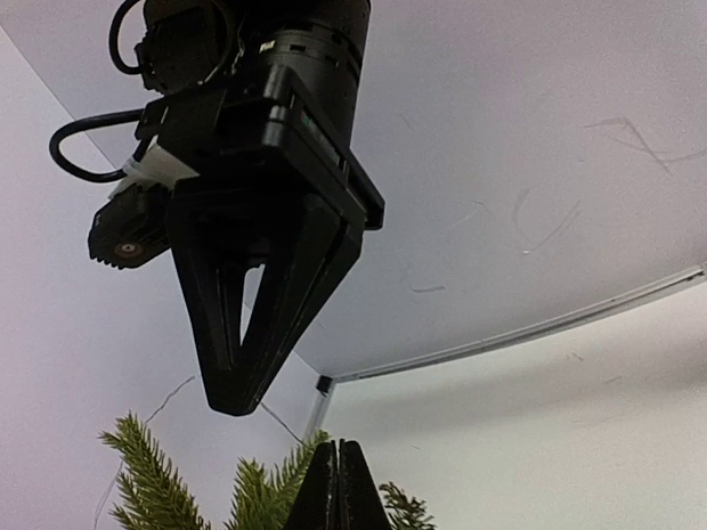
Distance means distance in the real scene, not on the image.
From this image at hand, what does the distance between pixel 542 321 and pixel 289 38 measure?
49.1 centimetres

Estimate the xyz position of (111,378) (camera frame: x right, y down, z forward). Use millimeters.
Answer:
(-318, 152, 429)

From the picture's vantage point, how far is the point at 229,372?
12.6cm

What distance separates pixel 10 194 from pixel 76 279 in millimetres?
158

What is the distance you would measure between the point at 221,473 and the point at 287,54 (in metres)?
0.563

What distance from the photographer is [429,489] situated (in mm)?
408

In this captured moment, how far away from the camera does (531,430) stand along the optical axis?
38.4cm

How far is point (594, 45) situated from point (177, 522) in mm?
471

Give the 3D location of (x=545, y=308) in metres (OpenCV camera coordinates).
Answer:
(0.264, 0.060, 0.489)

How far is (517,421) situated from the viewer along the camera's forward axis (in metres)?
0.406

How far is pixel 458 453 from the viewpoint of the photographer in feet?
1.394

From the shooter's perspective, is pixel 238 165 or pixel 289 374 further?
pixel 289 374

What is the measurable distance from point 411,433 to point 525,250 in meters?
0.284

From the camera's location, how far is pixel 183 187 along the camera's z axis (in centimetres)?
13.8

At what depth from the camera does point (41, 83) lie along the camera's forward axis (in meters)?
0.443

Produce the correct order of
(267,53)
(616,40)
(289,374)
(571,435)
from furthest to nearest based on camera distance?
(289,374), (571,435), (616,40), (267,53)

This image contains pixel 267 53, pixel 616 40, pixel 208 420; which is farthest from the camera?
pixel 208 420

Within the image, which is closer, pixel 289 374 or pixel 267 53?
pixel 267 53

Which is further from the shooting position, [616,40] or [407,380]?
[407,380]

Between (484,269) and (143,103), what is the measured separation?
50.8 cm

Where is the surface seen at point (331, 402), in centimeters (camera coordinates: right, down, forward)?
(-3.8, 24.0, 64.9)

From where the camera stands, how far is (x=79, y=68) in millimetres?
423

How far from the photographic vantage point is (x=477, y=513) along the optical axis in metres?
0.347
